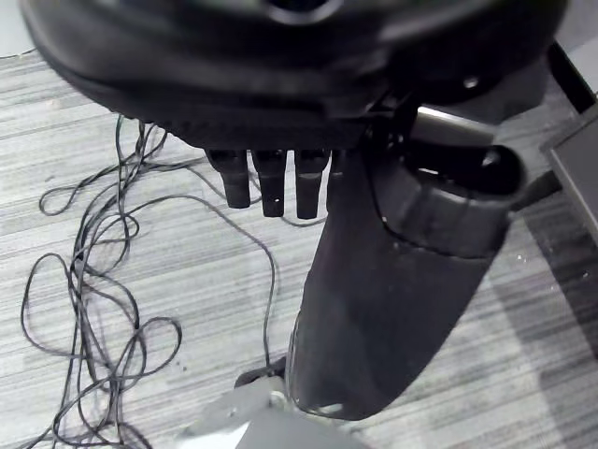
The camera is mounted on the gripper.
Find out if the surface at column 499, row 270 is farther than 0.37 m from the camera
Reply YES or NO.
YES
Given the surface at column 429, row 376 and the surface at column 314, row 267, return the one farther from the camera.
surface at column 429, row 376
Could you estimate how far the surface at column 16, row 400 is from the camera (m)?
0.530
